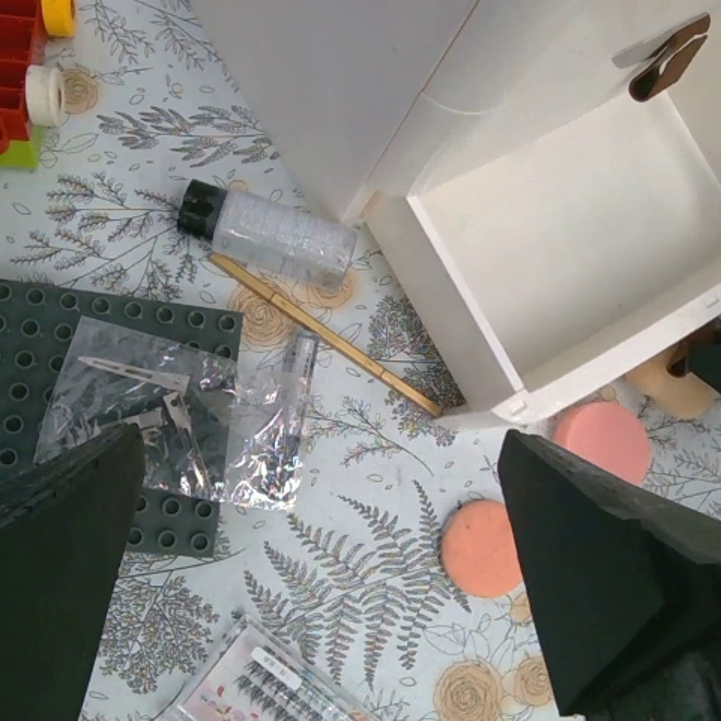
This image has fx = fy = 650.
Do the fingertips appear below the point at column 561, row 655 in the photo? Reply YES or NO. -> NO
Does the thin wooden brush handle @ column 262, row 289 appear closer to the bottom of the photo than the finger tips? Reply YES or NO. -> NO
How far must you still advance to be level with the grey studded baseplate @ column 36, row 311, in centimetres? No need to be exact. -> 14 cm
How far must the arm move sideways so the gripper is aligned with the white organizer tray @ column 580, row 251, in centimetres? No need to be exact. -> 16 cm to the right
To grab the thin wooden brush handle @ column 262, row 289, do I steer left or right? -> Left
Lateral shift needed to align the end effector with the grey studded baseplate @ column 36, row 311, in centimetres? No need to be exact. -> 14 cm to the left
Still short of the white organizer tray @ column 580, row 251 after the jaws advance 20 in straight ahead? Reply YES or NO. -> NO
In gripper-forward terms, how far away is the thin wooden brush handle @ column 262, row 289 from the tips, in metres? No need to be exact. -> 0.18 m
